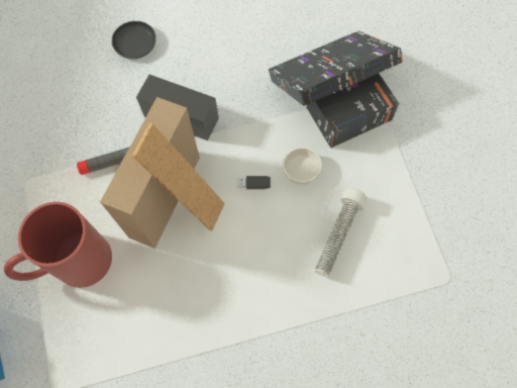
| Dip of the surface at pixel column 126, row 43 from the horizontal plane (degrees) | 0° |
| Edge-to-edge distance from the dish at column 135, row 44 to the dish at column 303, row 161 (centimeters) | 25.9 cm |
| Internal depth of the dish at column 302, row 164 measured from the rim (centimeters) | 1.5 cm |
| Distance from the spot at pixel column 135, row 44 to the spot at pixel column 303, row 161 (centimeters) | 30.9 cm |
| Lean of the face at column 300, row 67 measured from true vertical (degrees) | 53° |
